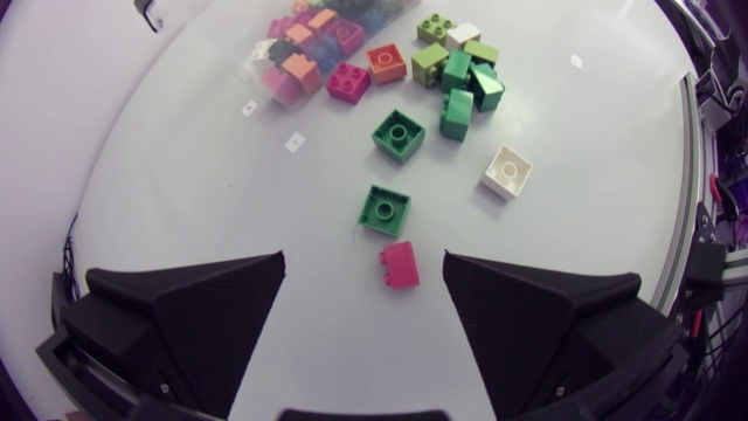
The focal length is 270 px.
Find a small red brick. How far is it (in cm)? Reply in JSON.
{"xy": [399, 263], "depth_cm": 17.5}
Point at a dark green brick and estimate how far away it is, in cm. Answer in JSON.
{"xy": [383, 211], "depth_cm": 20.6}
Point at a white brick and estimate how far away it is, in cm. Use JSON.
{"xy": [506, 172], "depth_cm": 18.5}
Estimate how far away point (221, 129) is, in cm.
27.9
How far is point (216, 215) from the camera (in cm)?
25.1
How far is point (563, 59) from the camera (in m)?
0.215
